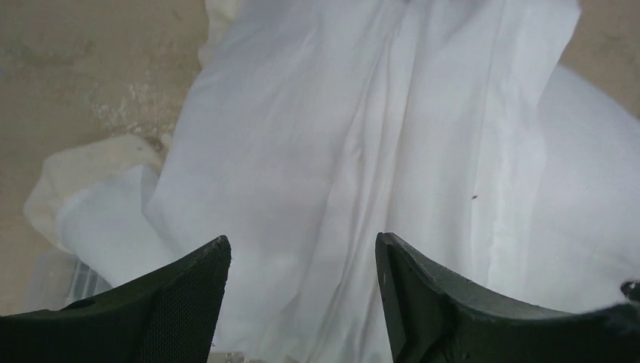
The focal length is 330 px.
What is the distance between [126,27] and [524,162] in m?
0.37

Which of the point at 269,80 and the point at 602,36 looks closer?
the point at 269,80

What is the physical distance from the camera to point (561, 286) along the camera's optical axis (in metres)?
0.21

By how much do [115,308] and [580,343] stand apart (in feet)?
0.27

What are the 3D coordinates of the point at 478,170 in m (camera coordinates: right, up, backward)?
(0.092, 0.008, -0.194)

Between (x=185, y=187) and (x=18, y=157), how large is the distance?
191mm

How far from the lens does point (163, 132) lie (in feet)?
1.07

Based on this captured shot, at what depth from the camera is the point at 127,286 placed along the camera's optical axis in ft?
0.28

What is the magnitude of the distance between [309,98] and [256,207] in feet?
0.27

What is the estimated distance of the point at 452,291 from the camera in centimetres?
8.2

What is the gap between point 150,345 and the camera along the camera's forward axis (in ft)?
0.26

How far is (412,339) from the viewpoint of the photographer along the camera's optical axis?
0.10 meters

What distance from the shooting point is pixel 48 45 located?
0.30 m

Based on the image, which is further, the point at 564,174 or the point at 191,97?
the point at 191,97

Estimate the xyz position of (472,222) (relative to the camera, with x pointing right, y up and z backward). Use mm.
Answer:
(87, -23, -190)

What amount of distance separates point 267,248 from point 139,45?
0.25 metres

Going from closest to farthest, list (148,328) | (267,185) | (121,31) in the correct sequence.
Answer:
(148,328), (267,185), (121,31)

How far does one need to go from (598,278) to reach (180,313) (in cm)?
25.8

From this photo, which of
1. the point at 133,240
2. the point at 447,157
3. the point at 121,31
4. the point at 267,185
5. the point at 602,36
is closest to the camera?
the point at 447,157

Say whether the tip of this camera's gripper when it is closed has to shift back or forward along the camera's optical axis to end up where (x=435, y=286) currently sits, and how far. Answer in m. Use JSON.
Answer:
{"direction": "back", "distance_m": 0.062}

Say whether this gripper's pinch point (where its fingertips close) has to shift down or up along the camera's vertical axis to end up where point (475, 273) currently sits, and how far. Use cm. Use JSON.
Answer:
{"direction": "down", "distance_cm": 2.7}

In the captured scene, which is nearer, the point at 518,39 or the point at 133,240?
the point at 518,39

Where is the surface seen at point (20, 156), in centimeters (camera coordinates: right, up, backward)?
(-28.1, 2.5, -29.6)

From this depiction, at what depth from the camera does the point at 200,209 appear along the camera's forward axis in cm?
23.4

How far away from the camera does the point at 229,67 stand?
242 mm

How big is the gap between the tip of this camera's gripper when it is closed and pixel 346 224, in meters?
0.06

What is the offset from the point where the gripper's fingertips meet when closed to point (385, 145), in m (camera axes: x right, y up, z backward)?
(0.045, 0.048, -0.052)
